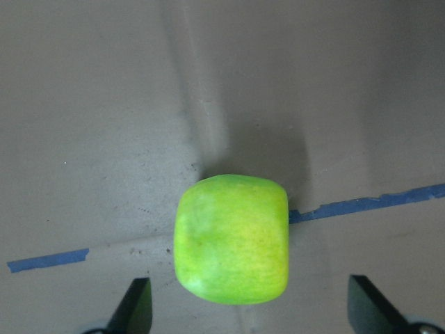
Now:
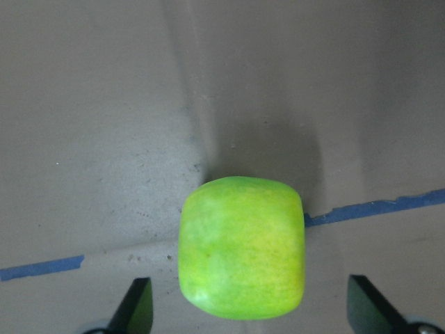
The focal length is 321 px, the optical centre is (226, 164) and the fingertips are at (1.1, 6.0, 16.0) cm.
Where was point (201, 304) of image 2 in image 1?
[194, 289]
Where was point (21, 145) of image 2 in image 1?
[31, 145]
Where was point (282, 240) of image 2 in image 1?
[266, 230]
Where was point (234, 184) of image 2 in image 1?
[225, 181]
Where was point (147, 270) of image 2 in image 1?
[147, 262]
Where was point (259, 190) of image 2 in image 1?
[247, 186]
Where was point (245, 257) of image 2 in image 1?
[233, 246]
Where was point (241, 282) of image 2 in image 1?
[230, 268]
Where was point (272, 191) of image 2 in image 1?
[259, 187]
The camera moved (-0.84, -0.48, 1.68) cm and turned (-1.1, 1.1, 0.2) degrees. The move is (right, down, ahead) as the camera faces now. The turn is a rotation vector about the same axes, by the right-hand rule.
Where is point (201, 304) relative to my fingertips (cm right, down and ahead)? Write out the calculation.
In image 1: (194, 289)
Lens distortion: small
With the camera's turn undone = (194, 289) rotated by (1.1, -1.1, -0.2) degrees = (188, 282)
Shift in y = 282 - 304 = -22 px
Pixels from centre = 282 - 164 = 118 px
Depth = (focal length × move down - pixels from centre × move ahead) / shift = (321 × (-0.48) - 118 × 1.68) / (-22) = (-154.08 - 198.24) / (-22) = -352.32 / (-22) = 16.0 cm
Right of the camera = (x - centre x) × depth / focal length = (201 - 226) × 16.0 / 321 = -1.2 cm
Down from the camera = (y - centre y) × depth / focal length = (304 - 164) × 16.0 / 321 = 7.0 cm
Offset = (right, down, depth) - fingertips = (-1.2, 7.0, 16.0) - (1.1, 6.0, 16.0) = (-2.3, 1.0, 0.0) cm
Would closing now pinch that exact spot? maybe
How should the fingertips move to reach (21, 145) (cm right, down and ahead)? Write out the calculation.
In image 1: (31, 145)
Lens distortion: small
With the camera's turn undone = (31, 145) rotated by (1.1, -1.1, -0.2) degrees = (22, 139)
Shift in y = 139 - 145 = -6 px, too small to triangulate
Depth ≈ 21.9 cm
Right of the camera = (x - centre x) × depth / focal length = (21 - 226) × 21.9 / 321 = -14.0 cm
Down from the camera = (y - centre y) × depth / focal length = (145 - 164) × 21.9 / 321 = -1.3 cm
Offset = (right, down, depth) - fingertips = (-14.0, -1.3, 21.9) - (1.1, 6.0, 16.0) = (-15.1, -7.3, 5.9) cm
Would closing now pinch that exact spot? no
